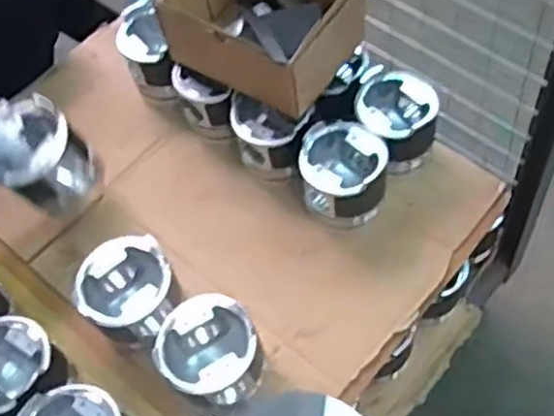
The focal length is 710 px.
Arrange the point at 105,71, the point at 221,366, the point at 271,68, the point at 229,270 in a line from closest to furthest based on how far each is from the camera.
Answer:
the point at 221,366 < the point at 271,68 < the point at 229,270 < the point at 105,71

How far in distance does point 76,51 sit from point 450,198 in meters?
0.611

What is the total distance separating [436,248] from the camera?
0.830m

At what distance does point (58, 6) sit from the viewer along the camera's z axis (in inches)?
43.45

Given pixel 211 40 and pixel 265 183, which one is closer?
pixel 211 40

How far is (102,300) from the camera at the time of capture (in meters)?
0.787

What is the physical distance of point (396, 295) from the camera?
810 mm

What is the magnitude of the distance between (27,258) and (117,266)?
166 millimetres

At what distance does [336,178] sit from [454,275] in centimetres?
18.6

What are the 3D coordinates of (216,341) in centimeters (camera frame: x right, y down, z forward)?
(-6.4, 14.2, 75.7)

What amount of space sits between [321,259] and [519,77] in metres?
0.305

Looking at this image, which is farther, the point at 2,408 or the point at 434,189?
the point at 434,189

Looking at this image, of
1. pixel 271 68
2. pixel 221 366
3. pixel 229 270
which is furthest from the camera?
pixel 229 270

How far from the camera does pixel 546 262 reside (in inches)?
45.92

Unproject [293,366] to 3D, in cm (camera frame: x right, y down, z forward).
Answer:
(1.9, 17.4, 78.1)

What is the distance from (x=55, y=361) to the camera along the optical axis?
0.730 m

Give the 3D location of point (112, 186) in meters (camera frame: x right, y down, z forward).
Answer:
(-0.211, -0.028, 0.925)

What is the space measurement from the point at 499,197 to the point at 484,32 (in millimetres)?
233

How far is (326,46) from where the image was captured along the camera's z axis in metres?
0.781

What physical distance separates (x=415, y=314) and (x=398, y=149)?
0.190 meters

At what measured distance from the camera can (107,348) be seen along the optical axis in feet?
2.803

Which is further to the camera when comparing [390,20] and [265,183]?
[265,183]

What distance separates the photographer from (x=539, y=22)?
0.650 meters
